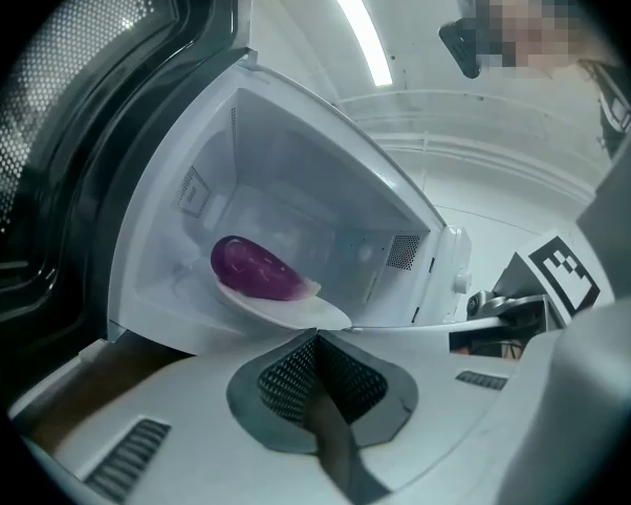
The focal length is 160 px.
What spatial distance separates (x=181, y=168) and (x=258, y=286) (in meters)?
0.113

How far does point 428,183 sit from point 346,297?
7.796ft

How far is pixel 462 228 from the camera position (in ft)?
0.626

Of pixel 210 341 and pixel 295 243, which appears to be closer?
pixel 210 341

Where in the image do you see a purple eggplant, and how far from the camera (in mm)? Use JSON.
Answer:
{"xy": [257, 271], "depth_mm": 138}

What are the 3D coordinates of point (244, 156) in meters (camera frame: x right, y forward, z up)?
(-0.102, 0.195, 0.137)

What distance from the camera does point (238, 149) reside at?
176 mm

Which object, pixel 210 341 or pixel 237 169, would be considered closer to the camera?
pixel 210 341

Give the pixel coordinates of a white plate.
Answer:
(299, 309)

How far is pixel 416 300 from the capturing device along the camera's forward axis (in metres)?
0.199

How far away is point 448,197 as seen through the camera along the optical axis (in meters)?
1.634

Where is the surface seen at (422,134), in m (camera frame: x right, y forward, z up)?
(1.322, 1.437, 1.463)

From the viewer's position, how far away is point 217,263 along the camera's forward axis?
13.4 cm

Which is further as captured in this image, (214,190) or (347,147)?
(214,190)

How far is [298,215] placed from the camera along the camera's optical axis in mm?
376

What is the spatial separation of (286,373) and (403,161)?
9.320ft

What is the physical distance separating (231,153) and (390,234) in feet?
0.905

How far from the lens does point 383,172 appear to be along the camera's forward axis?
0.146 meters

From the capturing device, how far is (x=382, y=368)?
0.056m
